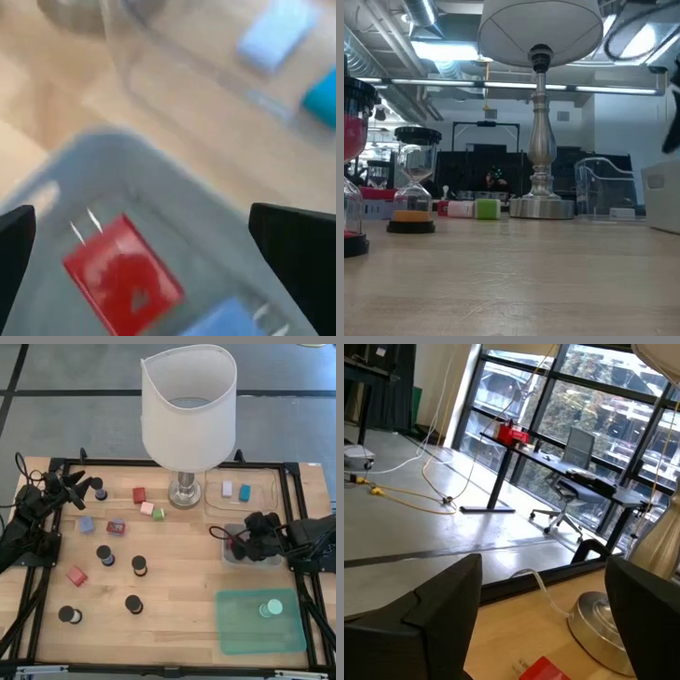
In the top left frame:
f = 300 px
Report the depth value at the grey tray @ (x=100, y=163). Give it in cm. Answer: The grey tray @ (x=100, y=163) is at a depth of 16.8 centimetres.
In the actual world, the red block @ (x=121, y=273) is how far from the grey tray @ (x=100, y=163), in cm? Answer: The vector from the red block @ (x=121, y=273) to the grey tray @ (x=100, y=163) has a length of 6.2 centimetres.
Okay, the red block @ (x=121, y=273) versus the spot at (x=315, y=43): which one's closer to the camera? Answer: In the depth comparison of the red block @ (x=121, y=273) and the spot at (x=315, y=43), the closer one is the red block @ (x=121, y=273).
